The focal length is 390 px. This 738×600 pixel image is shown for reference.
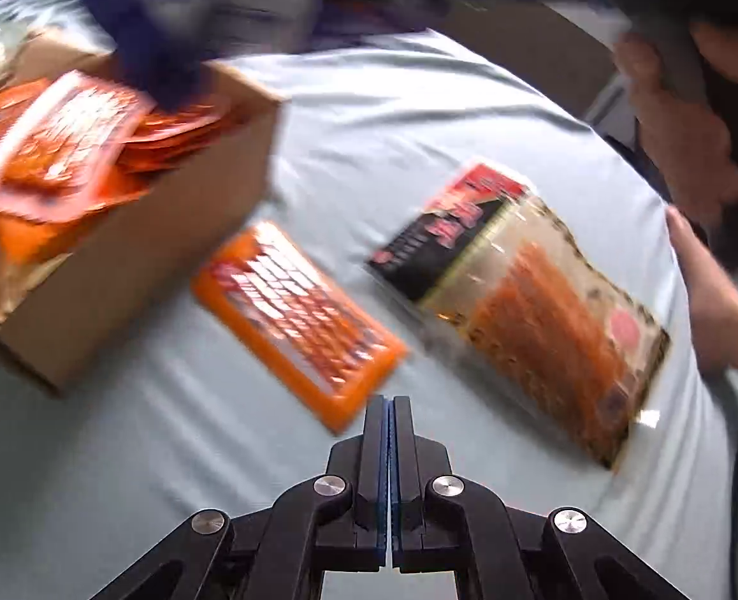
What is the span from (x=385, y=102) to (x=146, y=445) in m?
0.309

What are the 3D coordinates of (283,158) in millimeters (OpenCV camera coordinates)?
(-59, -96, 252)

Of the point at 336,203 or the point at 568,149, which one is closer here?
the point at 336,203

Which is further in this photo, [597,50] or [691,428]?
[597,50]

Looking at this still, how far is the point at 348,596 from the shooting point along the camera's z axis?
0.139 metres

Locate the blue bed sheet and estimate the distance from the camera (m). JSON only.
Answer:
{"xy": [457, 112], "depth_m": 0.340}

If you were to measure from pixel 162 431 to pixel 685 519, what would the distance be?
37.6cm

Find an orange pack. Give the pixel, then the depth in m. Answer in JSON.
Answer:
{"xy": [297, 316], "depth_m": 0.201}

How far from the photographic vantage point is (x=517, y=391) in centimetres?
21.9

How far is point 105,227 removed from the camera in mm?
133

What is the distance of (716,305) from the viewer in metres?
0.318

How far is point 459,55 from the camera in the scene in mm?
413

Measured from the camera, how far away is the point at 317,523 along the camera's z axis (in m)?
0.067

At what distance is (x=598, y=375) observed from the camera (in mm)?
232

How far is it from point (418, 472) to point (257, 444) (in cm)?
10.5

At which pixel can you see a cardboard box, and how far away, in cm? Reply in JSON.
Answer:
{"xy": [101, 277], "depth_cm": 14.5}

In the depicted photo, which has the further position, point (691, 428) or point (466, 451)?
point (691, 428)

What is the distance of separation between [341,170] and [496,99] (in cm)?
24.2

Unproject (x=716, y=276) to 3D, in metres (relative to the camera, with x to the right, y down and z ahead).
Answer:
(0.411, -0.030, 0.332)

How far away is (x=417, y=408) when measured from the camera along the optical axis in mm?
195
